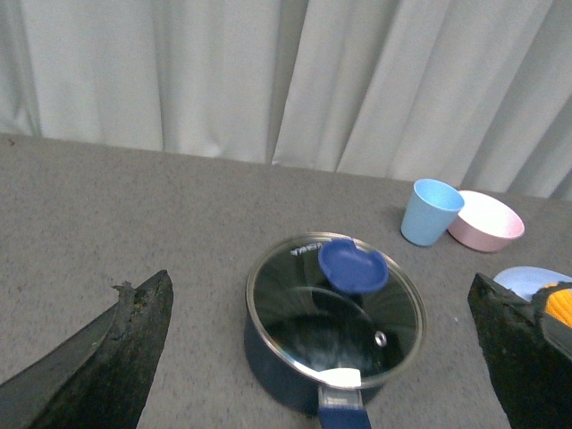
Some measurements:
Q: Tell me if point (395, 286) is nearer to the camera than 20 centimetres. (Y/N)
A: N
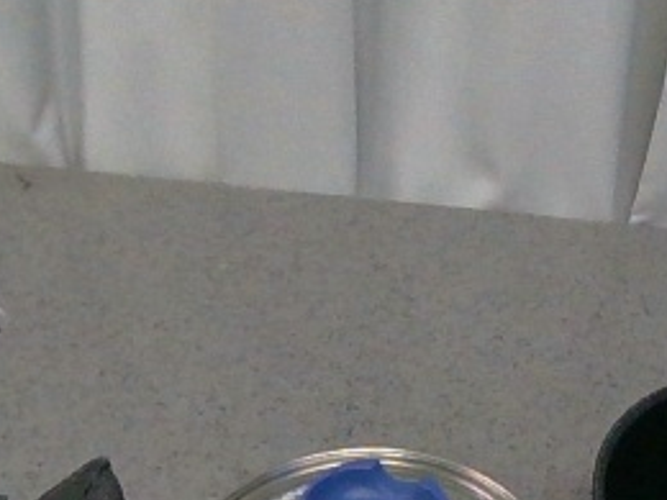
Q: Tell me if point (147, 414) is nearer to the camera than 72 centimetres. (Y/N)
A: Y
